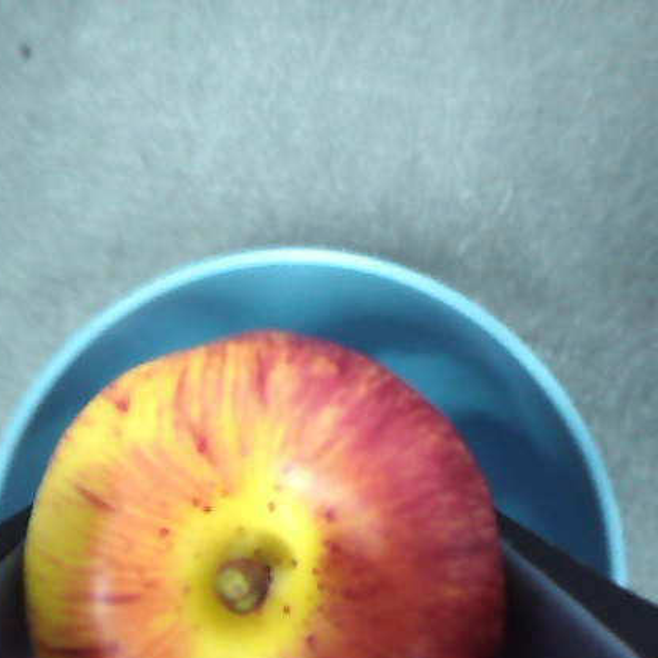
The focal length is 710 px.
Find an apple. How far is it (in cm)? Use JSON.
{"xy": [262, 521], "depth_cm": 8.7}
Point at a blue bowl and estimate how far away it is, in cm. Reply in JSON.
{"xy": [374, 306], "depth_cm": 15.6}
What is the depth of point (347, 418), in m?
0.091
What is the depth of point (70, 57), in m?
0.218
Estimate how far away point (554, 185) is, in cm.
19.3
